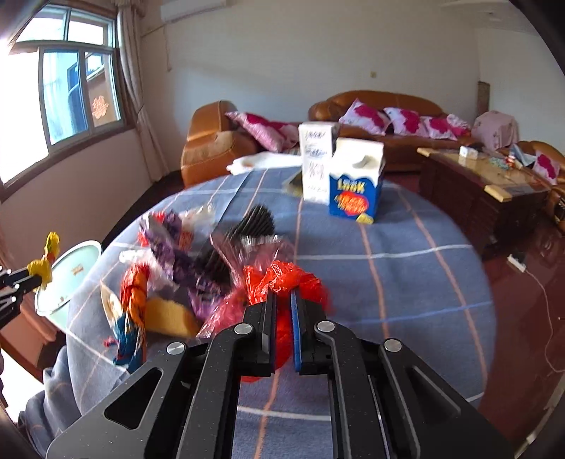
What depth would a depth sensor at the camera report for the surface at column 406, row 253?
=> Roughly 8.9 inches
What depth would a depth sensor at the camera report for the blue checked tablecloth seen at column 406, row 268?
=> Roughly 8.2 inches
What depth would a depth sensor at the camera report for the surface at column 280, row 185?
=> Roughly 16.6 inches
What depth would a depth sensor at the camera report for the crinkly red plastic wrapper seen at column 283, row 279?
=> Roughly 4.6 inches
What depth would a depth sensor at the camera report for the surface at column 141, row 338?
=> Roughly 5.3 inches
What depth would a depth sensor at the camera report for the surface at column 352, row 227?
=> Roughly 11.4 inches
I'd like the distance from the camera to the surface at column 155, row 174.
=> Roughly 88.5 inches
